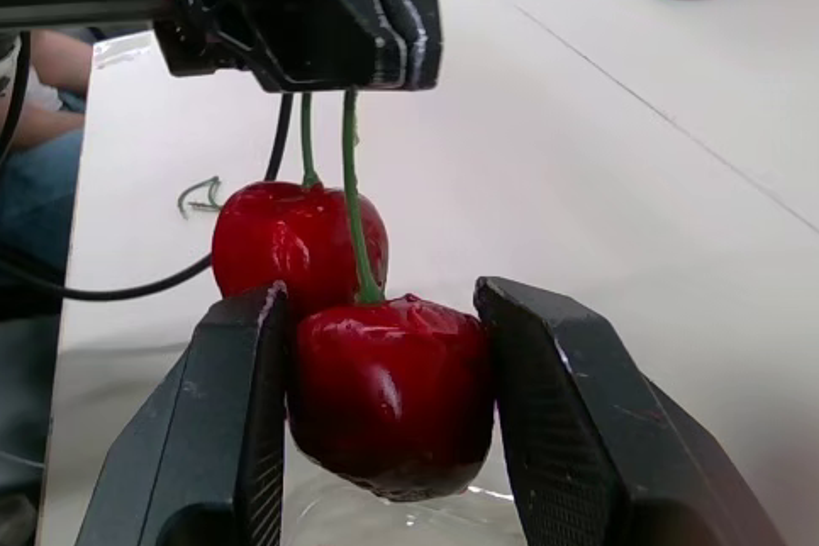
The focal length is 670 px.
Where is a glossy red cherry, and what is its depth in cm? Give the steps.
Location: (389, 399)
Endpoints: (390, 300), (390, 499)
Size in pixels = 499 - 300 = 199 px
True size ~ 2.6 cm
Depth = focal length * true size / size in pixels = 670 * 2.6 / 199 = 8.8 cm
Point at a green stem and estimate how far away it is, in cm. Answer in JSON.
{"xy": [370, 292], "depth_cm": 10.1}
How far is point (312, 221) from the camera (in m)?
0.105
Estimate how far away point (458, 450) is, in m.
0.083
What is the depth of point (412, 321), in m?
0.086
